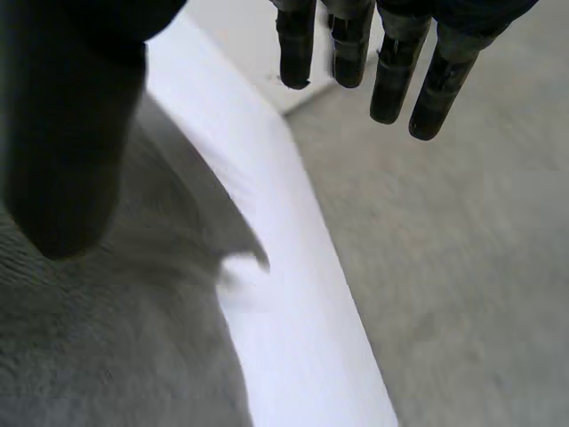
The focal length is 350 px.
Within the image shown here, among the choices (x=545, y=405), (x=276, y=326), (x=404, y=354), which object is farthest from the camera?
(x=404, y=354)

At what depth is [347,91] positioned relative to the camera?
862 mm

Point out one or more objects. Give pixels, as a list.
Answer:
- towel (107, 357)

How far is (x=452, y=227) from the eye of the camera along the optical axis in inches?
24.87

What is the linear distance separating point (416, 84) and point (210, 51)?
17.46 inches

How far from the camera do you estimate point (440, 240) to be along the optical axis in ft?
2.081

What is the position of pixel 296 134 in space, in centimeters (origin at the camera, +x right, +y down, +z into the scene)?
(3.9, -19.4, 89.8)

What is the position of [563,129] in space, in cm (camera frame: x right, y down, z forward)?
(48.1, -13.8, 59.2)

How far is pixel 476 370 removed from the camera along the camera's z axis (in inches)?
21.41

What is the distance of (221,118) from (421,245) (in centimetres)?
42.3

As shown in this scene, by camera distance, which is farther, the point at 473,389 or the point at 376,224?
the point at 376,224

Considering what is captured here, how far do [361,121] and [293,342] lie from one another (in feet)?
1.872

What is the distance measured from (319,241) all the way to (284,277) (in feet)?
0.723

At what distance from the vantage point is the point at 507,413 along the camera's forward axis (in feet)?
1.668

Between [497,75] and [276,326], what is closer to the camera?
[276,326]

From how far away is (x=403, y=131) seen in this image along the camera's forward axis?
0.746 metres

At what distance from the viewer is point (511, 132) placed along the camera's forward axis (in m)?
0.632

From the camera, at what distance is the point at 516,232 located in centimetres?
57.7
